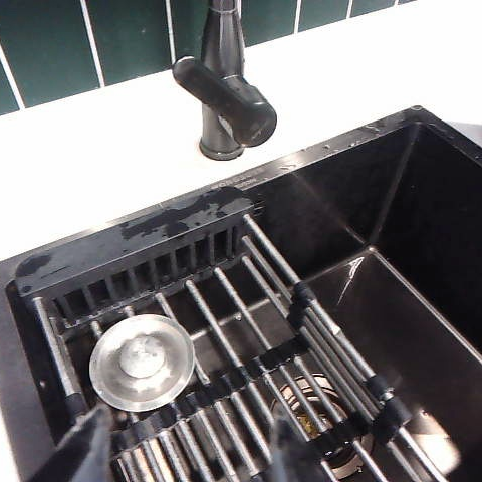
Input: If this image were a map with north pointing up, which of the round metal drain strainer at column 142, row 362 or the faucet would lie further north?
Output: The faucet
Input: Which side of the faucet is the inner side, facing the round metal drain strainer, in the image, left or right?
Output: Left
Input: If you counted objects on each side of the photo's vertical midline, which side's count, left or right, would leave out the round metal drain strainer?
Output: Right
